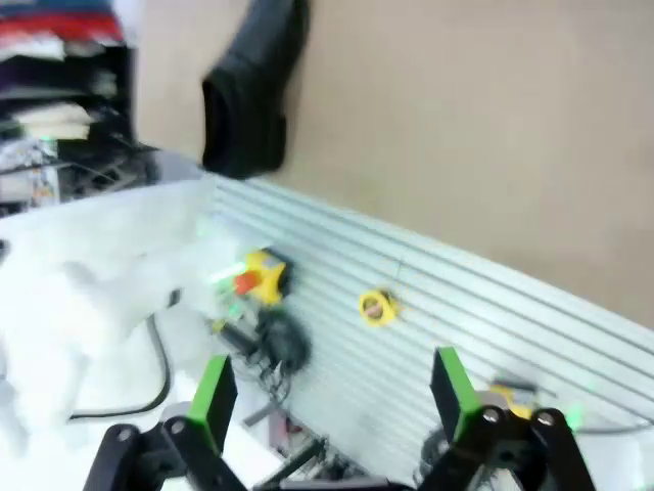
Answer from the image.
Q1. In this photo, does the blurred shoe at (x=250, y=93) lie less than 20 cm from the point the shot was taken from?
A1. no

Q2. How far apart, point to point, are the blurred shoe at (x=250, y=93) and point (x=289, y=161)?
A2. 10.9 cm

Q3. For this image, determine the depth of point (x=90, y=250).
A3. 151.3 cm

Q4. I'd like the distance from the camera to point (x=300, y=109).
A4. 41.6 cm

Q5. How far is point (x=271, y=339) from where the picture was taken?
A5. 76.5 cm

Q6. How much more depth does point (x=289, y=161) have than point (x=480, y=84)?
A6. 16.7 cm

